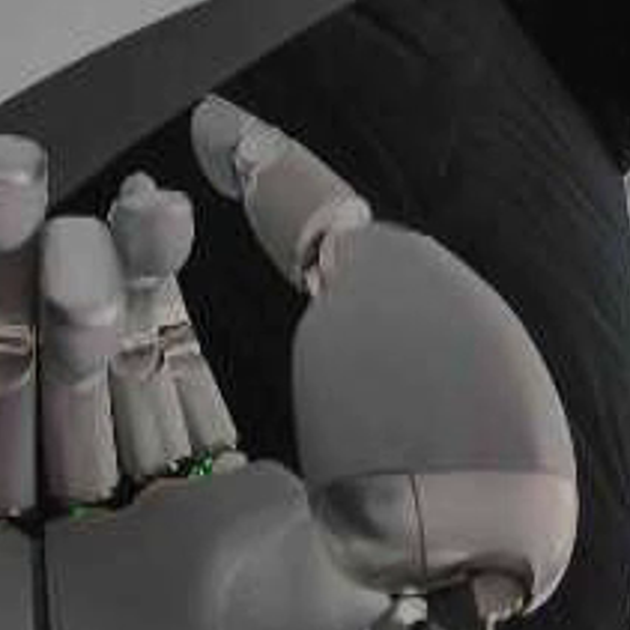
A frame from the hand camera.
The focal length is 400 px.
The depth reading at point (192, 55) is 0.29m.
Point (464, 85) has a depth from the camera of 1.48m.
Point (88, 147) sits 0.24m from the camera.
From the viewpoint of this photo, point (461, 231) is 1.33m away.
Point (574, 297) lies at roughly 1.39m from the camera.
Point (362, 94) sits 1.35m from the camera.
